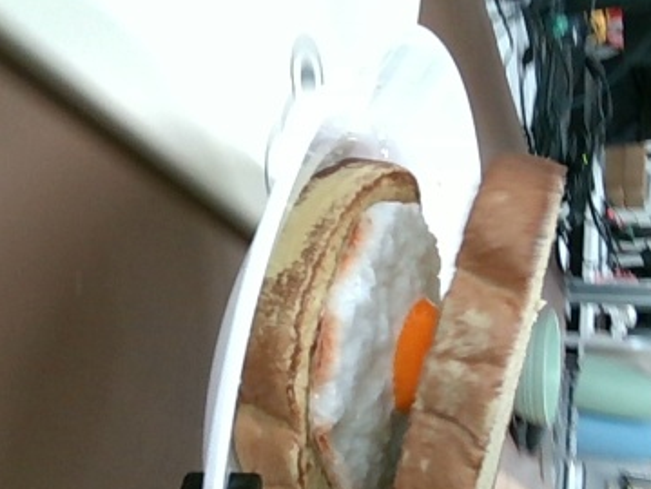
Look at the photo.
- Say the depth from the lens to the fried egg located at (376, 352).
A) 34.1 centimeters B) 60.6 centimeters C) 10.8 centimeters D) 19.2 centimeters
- D
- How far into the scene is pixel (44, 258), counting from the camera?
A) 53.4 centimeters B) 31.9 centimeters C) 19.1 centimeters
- C
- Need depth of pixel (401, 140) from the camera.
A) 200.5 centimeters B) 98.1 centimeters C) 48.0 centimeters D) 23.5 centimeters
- D
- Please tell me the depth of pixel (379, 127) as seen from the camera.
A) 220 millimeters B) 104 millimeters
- A
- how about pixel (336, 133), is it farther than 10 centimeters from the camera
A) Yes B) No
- A
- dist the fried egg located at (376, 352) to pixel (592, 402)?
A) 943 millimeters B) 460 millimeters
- A
